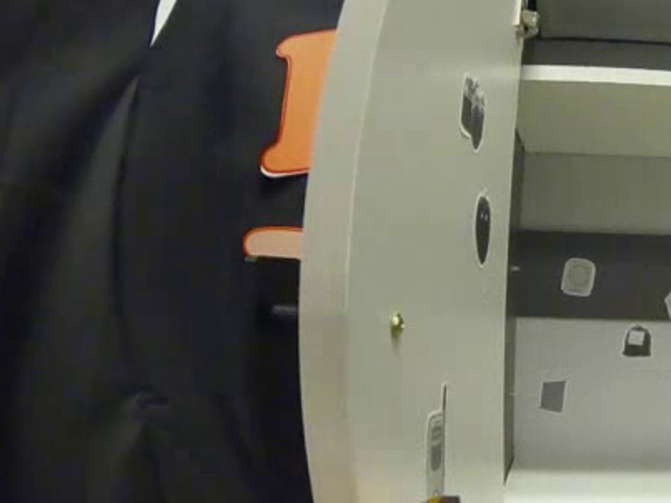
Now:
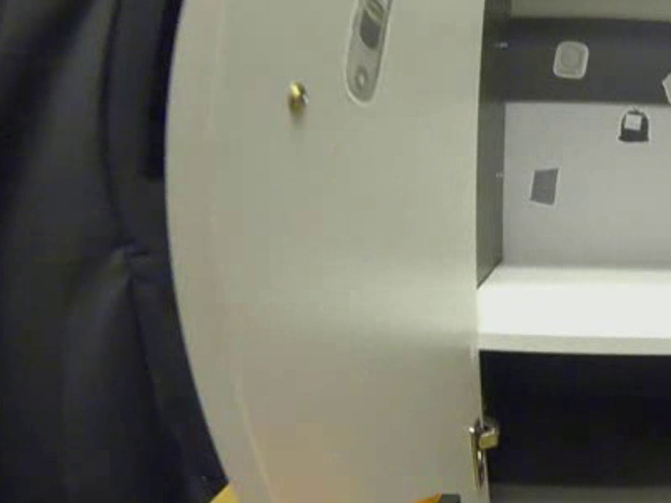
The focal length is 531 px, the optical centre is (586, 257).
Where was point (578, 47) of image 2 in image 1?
[585, 264]
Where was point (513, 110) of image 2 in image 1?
[524, 326]
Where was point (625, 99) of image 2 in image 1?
[629, 315]
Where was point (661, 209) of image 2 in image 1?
[661, 412]
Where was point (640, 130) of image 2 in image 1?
[642, 345]
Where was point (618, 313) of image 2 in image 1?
out of view
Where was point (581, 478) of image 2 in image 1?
out of view
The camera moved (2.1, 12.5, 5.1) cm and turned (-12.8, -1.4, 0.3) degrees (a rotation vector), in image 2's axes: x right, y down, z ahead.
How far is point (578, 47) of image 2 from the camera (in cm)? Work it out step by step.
Same point in image 1: (585, 264)
Lens distortion: too large to triangulate
Depth by eye ~ 50.6 cm
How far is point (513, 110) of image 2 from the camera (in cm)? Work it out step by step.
Same point in image 1: (524, 326)
Lens distortion: too large to triangulate
Depth by eye ~ 52.4 cm
